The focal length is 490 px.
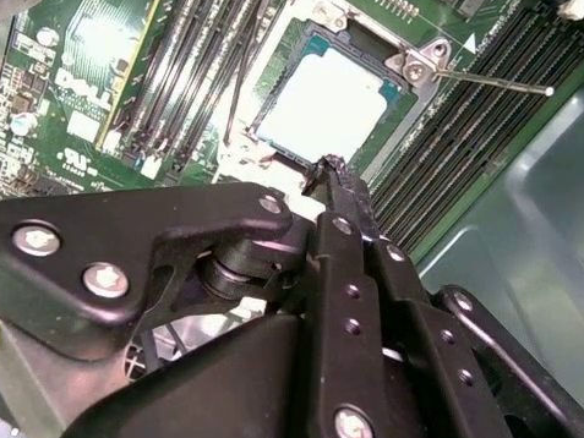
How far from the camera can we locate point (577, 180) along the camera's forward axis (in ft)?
0.650

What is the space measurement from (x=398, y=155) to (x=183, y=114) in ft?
0.343

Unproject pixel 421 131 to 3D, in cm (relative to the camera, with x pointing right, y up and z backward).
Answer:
(6.1, 4.1, -22.8)

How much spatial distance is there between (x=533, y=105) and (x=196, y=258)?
0.606ft

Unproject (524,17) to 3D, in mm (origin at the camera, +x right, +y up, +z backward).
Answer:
(95, 83, -197)

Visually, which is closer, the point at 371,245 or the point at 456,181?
the point at 371,245

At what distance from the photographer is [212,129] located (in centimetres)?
23.3

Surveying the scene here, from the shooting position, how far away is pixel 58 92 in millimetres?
228

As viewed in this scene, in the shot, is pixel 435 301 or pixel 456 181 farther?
pixel 456 181

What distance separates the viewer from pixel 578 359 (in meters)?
0.156

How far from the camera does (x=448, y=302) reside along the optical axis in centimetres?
11.7

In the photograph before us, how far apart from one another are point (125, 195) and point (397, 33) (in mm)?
158

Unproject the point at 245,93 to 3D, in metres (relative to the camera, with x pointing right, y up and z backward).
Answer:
(-0.021, 0.057, -0.222)

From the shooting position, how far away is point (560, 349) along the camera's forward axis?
0.538 ft

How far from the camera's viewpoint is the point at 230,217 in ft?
0.335

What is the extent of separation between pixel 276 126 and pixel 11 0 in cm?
11.1

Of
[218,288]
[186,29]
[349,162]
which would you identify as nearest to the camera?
[218,288]

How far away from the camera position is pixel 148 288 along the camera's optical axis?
75 mm

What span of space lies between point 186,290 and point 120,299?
38 mm

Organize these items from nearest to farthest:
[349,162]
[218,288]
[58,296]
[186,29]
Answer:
[58,296]
[218,288]
[186,29]
[349,162]

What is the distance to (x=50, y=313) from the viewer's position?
6.6cm

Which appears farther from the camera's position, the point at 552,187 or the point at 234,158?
the point at 234,158
